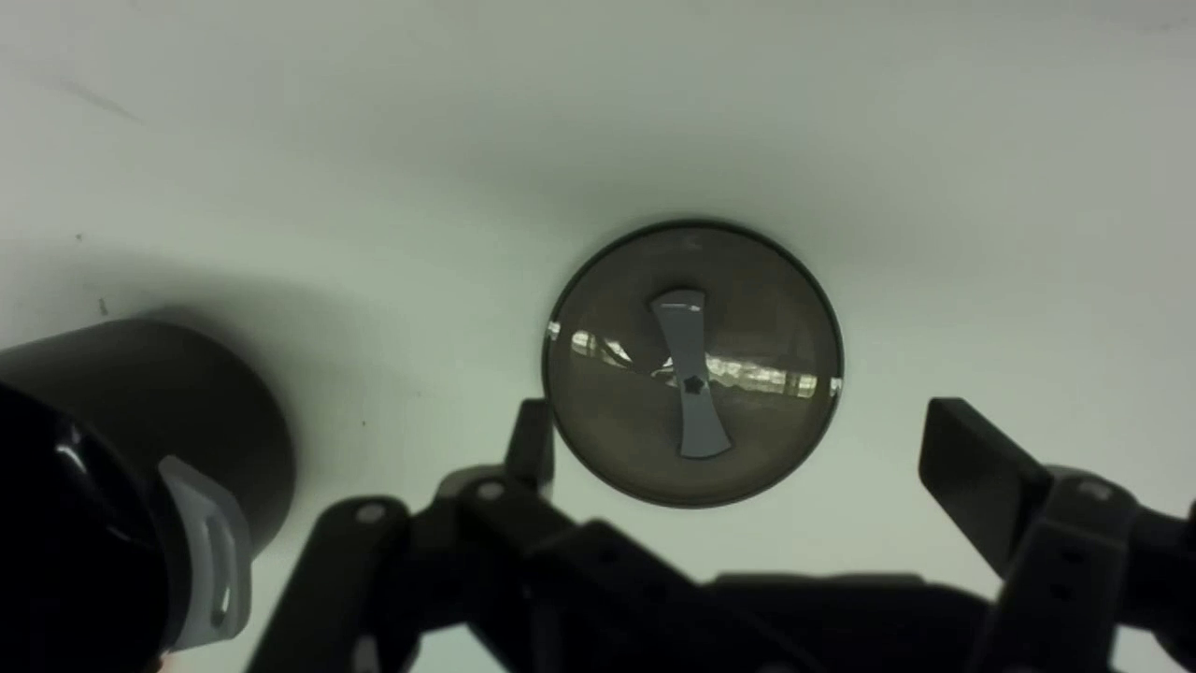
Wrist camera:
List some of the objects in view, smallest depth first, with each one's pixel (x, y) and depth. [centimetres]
1. black pot: [150, 465], 19.7 cm
2. glass pot lid: [686, 363], 25.7 cm

